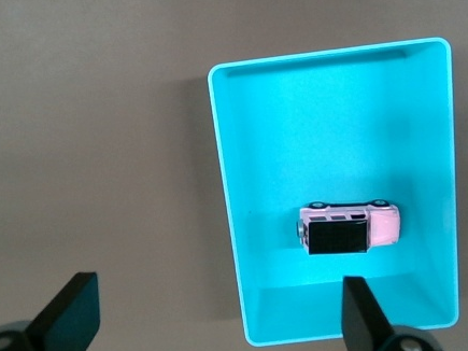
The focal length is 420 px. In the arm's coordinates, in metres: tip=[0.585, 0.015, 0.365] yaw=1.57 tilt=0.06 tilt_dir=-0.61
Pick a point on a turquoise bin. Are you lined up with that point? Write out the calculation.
Turquoise bin: pixel (342, 125)
Where the gripper would land: (249, 132)
Error right in the picture ~ 0.116 m
Error up in the picture ~ 0.008 m
Picture right, in the arm's axes = (cos(yaw), sin(yaw)) = (cos(1.57), sin(1.57)) = (0.001, 1.000)
Picture up, in the arm's axes = (-sin(yaw), cos(yaw)) = (-1.000, 0.001)
Move = error right * picture right + error up * picture up = 0.116 * (0.001, 1.000) + 0.008 * (-1.000, 0.001) = (-0.008, 0.116) m
Target = tip + move = (0.585, 0.015) + (-0.008, 0.116) = (0.577, 0.131) m
Distance to move = sqrt((-0.008)**2 + 0.116**2) = 0.116 m
Lined up (within 0.02 m)? 0.116 >= 0.02, so no
